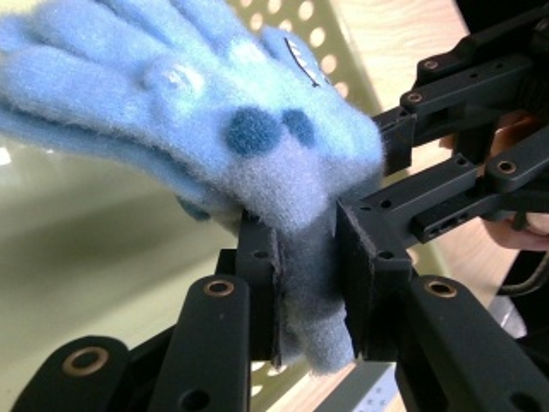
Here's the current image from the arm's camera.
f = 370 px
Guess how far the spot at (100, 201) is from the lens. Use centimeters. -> 17.0 cm.
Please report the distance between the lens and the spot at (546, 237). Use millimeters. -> 171 mm.
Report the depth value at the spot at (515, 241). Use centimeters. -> 17.2 cm.
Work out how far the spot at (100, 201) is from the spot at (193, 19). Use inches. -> 4.1 in.
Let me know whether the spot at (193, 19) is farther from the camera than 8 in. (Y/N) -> N.
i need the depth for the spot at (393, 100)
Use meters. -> 0.365 m.
